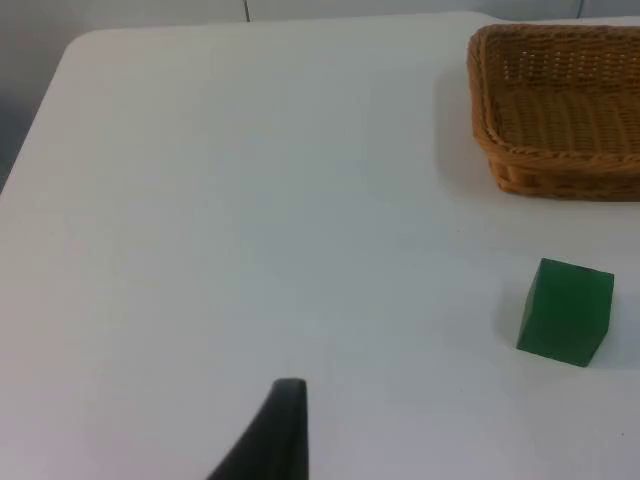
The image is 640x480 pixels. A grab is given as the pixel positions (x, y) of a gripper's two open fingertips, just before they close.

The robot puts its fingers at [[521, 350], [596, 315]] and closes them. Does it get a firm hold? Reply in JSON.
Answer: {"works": false, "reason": "finger_hits_object"}

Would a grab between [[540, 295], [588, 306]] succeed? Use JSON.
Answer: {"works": false, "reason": "too_narrow"}

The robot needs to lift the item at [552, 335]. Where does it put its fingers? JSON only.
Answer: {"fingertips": [[511, 303], [614, 330]]}

